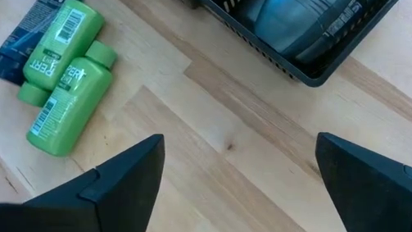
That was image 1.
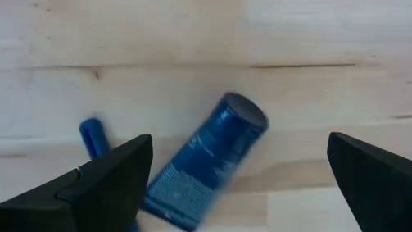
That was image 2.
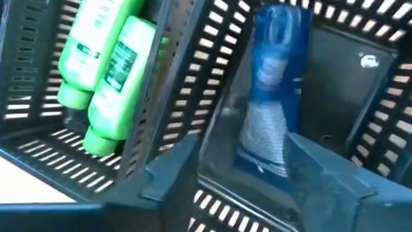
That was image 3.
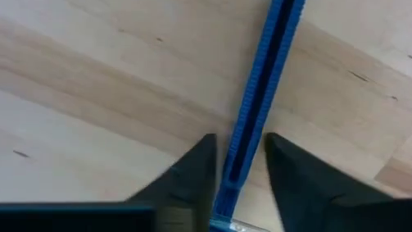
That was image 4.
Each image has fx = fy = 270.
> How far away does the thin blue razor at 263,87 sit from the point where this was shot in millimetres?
81
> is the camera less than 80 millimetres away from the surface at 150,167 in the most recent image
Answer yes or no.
No.
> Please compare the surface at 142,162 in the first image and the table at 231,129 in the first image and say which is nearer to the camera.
surface at 142,162 in the first image
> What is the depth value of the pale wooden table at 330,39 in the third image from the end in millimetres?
139
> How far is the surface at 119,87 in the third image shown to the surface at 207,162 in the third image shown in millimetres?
78
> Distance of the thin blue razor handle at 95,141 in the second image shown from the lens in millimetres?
159
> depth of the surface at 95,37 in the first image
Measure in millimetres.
248
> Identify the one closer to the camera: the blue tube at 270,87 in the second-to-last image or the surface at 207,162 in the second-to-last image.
blue tube at 270,87 in the second-to-last image
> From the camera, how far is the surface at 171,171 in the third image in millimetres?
74
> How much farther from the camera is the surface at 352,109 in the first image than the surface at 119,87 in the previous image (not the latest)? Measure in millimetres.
33
